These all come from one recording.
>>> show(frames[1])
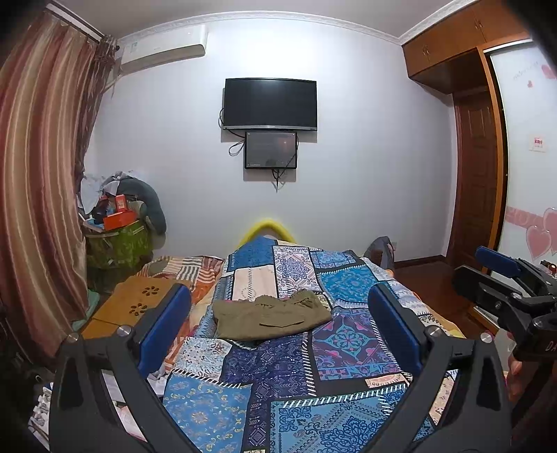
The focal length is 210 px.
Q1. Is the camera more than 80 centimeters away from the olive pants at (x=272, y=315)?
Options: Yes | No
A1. No

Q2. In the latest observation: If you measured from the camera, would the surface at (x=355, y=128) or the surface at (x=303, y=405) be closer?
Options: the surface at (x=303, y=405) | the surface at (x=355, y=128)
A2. the surface at (x=303, y=405)

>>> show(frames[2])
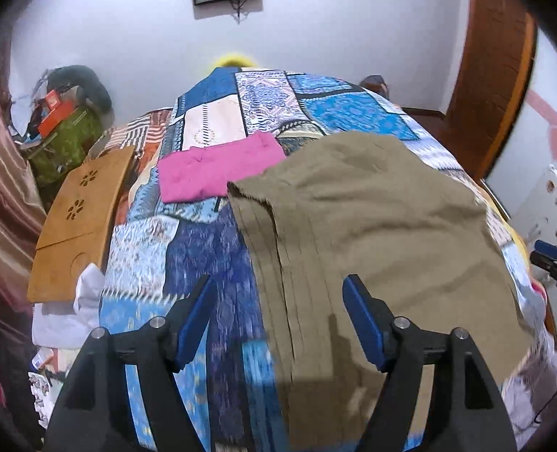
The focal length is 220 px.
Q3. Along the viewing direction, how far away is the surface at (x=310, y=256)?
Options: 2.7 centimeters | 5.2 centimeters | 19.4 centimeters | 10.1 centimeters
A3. 19.4 centimeters

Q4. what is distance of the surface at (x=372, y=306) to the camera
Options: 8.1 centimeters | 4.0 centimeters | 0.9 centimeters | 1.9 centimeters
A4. 8.1 centimeters

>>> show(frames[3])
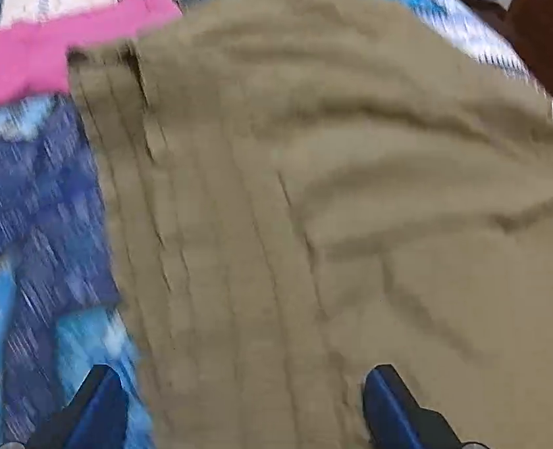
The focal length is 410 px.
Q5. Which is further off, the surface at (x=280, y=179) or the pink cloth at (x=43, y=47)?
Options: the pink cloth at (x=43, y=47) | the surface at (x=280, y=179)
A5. the pink cloth at (x=43, y=47)

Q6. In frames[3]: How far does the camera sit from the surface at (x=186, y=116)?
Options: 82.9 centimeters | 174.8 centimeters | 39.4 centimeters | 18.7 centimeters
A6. 18.7 centimeters

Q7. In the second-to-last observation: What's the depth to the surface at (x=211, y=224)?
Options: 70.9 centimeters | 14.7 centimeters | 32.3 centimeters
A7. 32.3 centimeters

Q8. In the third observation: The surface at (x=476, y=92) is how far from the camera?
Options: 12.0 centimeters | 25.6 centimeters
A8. 25.6 centimeters

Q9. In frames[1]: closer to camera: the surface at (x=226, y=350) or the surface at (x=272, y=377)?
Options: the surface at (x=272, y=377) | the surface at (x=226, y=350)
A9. the surface at (x=272, y=377)

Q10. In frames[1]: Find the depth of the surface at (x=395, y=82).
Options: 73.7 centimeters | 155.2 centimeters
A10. 155.2 centimeters

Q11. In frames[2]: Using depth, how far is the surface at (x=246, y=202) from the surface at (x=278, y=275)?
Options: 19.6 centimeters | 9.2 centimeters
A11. 9.2 centimeters

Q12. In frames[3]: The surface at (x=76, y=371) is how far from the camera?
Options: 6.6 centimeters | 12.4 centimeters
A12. 12.4 centimeters

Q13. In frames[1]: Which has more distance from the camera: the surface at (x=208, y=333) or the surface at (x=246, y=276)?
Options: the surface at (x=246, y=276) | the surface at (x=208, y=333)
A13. the surface at (x=246, y=276)

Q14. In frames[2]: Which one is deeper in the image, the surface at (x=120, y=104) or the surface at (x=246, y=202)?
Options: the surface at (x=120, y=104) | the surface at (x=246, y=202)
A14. the surface at (x=120, y=104)

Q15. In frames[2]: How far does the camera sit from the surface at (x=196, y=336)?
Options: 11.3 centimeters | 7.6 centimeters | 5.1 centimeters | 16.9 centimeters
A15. 7.6 centimeters

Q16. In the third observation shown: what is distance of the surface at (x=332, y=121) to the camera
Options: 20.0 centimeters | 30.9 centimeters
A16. 20.0 centimeters

